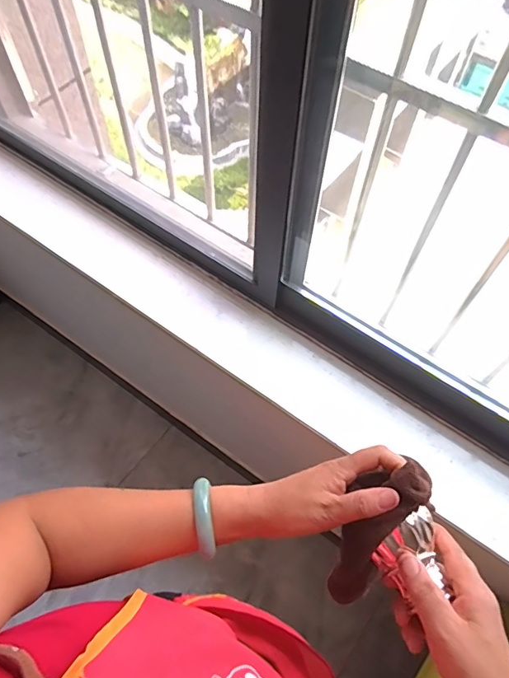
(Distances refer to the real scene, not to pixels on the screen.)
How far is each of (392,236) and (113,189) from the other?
2.101 feet

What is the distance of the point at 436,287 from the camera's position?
0.841 meters

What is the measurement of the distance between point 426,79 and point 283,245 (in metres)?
0.287

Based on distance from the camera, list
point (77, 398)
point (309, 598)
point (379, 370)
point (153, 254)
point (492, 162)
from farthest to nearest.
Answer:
point (77, 398), point (309, 598), point (153, 254), point (379, 370), point (492, 162)

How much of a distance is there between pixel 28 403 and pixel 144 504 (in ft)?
4.471

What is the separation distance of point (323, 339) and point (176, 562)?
787mm

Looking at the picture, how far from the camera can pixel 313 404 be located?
2.891ft

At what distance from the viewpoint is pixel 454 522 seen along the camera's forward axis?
741 millimetres

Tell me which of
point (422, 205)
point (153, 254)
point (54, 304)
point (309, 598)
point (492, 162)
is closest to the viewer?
point (492, 162)

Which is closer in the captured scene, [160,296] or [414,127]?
[414,127]

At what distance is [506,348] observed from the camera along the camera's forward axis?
83.2cm

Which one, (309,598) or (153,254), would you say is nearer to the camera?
(153,254)

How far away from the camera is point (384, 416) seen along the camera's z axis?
2.743ft

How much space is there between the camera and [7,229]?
66.25 inches

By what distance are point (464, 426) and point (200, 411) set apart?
2.605 ft

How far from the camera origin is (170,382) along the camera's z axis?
1533 mm

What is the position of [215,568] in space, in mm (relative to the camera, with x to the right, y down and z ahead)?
(-110, 655, 1256)

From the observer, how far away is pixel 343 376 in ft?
2.860

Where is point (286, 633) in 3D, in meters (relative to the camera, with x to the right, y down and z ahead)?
(0.032, 0.293, 0.429)

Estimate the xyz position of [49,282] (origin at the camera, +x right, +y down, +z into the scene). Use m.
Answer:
(-0.795, -0.204, 1.864)

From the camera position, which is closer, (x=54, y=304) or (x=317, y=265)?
(x=317, y=265)

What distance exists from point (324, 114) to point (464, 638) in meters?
0.588

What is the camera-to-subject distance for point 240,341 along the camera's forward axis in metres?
0.925
